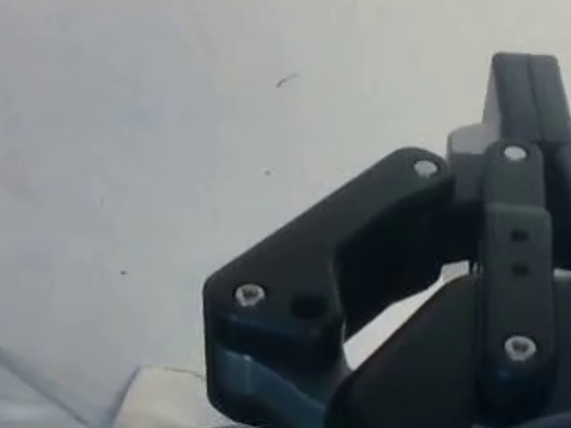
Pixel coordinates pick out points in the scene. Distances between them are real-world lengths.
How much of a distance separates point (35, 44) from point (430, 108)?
0.763ft

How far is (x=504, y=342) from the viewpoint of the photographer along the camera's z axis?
5.31 inches

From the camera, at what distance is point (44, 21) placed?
65.2 cm

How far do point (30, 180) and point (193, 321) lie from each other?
16.3cm

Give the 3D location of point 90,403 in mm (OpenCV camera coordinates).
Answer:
(-156, 153, 910)

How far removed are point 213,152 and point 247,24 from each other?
10.2cm

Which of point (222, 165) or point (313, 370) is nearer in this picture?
point (313, 370)

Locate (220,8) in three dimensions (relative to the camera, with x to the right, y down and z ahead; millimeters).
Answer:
(-36, -115, 633)

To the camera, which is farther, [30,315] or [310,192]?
[30,315]

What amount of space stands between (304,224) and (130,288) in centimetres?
65.0

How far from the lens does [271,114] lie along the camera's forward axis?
685mm

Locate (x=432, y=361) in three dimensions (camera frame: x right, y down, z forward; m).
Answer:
(0.019, 0.019, 0.143)

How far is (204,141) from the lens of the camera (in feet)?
2.317

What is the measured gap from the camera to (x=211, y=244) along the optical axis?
77.0cm

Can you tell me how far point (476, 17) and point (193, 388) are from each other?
1.303 feet

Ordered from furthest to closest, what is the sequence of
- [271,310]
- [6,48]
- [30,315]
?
1. [30,315]
2. [6,48]
3. [271,310]

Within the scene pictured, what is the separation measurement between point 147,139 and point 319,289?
1.839 feet

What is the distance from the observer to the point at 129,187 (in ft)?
2.428

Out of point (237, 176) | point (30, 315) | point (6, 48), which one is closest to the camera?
point (6, 48)

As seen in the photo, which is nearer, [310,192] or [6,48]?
[6,48]

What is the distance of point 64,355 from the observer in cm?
87.2

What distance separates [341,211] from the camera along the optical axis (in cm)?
17.5

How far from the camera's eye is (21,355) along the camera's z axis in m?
0.877
